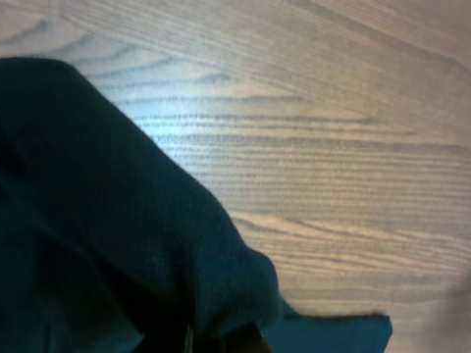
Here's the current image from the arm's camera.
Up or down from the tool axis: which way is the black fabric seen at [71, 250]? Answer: down
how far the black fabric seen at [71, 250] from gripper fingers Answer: 16.9 cm
